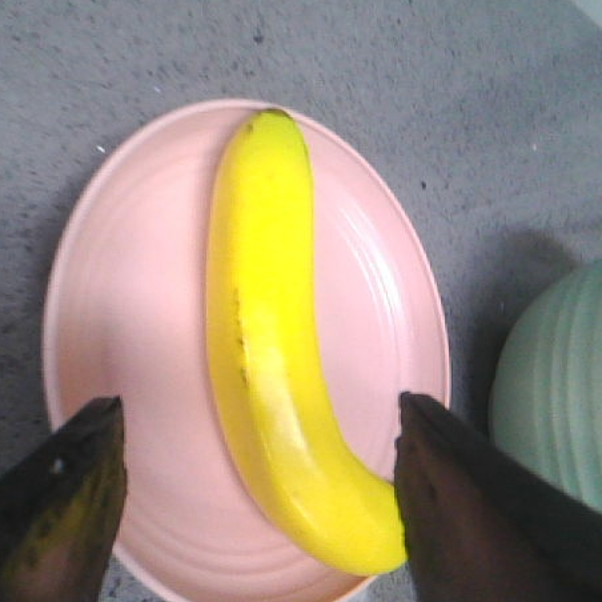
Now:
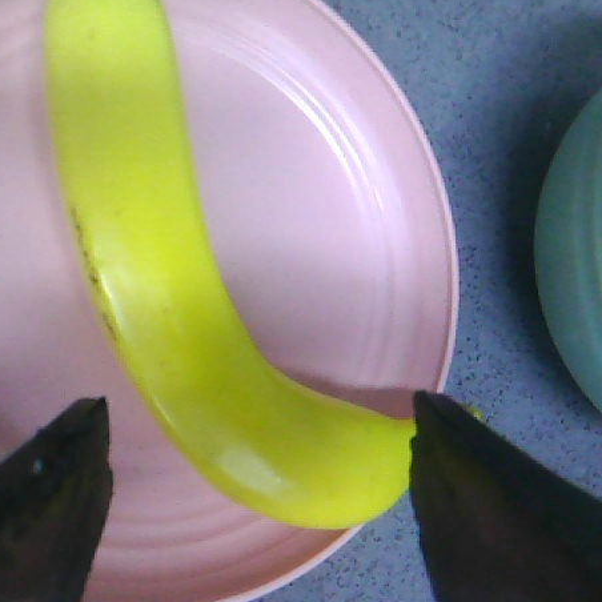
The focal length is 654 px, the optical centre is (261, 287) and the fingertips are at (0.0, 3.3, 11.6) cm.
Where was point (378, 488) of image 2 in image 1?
[385, 548]
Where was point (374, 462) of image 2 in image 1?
[387, 523]
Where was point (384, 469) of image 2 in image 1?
[391, 531]
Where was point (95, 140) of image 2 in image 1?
[257, 245]
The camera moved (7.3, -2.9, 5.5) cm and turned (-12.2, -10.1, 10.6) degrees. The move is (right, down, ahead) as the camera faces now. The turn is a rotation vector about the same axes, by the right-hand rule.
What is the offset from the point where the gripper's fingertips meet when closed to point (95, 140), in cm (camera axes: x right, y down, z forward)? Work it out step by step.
Same point in image 1: (257, 245)
Lens distortion: small
Without the rotation = (257, 245) rotated by (12.2, 10.1, -10.6) degrees = (354, 90)
Disparity in x = 354 − 95 = 259 px
Pixels from centre = 354 − 261 = 93 px
Depth = (focal length × move right − pixels from centre × move ahead) ÷ disparity = (654 × 7.3 − 93 × 5.5) ÷ 259 = (4774.2 − 511.5) ÷ 259 = 4262.7 ÷ 259 = 16.5 cm
Right of the camera = (x − centre x) × depth ÷ focal length = (95 − 261) × 16.5 ÷ 654 = -4.2 cm
Down from the camera = (y − centre y) × depth ÷ focal length = (140 − 287) × 16.5 ÷ 654 = -3.7 cm
Offset = (right, down, depth) − fingertips = (-4.2, -3.7, 16.5) − (0.0, 3.3, 11.6) = (-4.2, -7.0, 4.9) cm
Is that point where the fingertips would close? no
